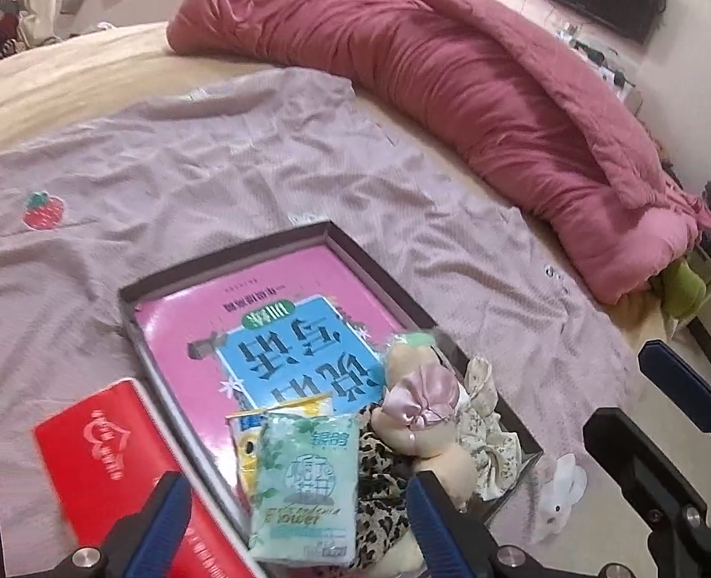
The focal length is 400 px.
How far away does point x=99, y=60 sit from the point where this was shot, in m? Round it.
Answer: 0.83 meters
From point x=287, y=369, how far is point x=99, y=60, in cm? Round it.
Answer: 112 centimeters
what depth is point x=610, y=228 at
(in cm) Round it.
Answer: 48 centimeters
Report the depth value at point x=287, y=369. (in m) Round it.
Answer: 0.31 meters
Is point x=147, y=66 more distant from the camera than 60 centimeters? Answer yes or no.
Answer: yes
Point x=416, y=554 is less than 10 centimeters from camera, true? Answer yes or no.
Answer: no
